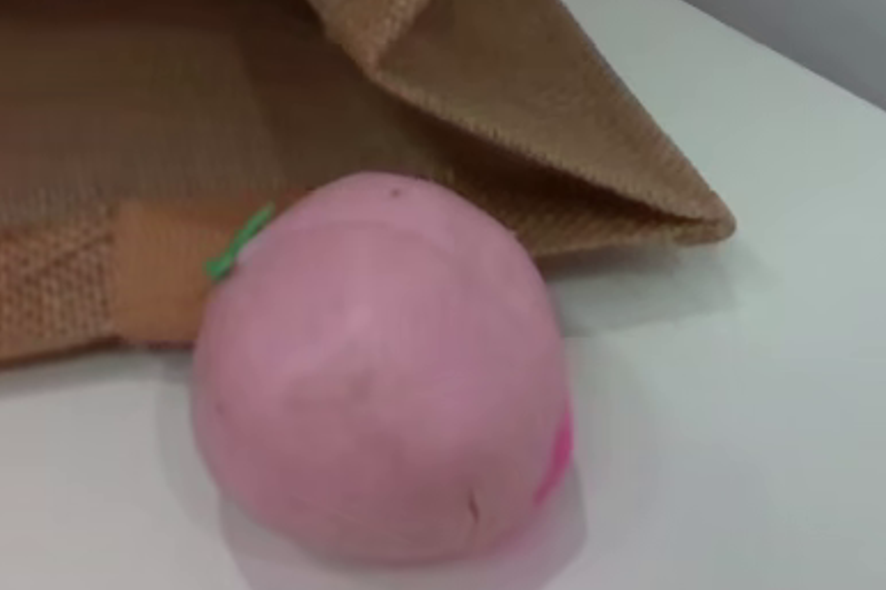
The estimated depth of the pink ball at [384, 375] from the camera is 20.9 cm.
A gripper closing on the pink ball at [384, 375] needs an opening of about 6.1 cm.
